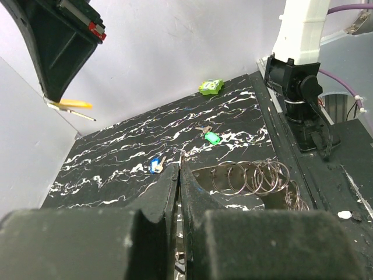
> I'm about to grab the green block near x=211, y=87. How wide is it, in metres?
About 0.073 m, judging by the image.
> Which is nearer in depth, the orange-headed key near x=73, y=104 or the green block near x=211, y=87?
The orange-headed key is nearer the lens.
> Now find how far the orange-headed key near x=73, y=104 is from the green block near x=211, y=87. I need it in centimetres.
About 49.8 cm apart.
